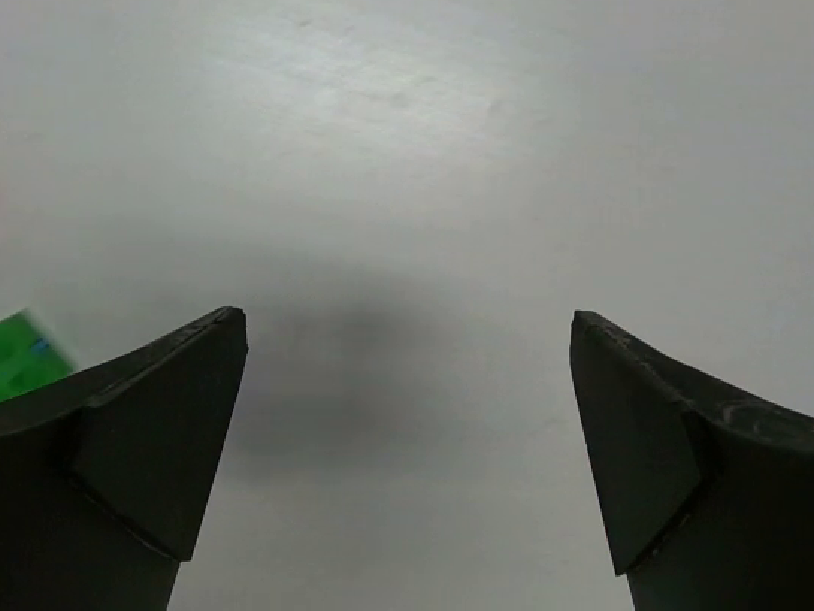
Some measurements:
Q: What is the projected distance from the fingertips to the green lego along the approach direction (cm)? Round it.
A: 4 cm
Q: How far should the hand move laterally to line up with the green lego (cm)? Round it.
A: left 17 cm
